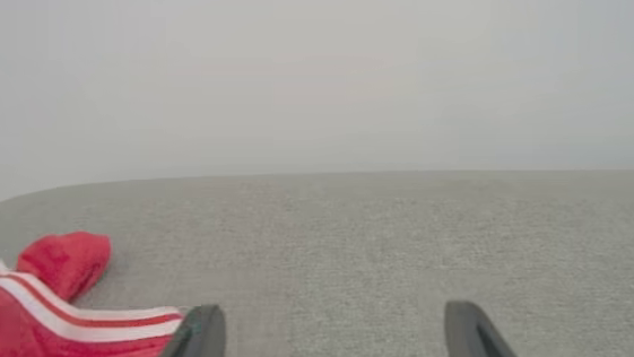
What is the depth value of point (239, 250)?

0.32 m

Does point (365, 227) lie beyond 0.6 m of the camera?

No

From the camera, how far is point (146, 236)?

0.35 m

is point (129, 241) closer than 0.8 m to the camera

Yes

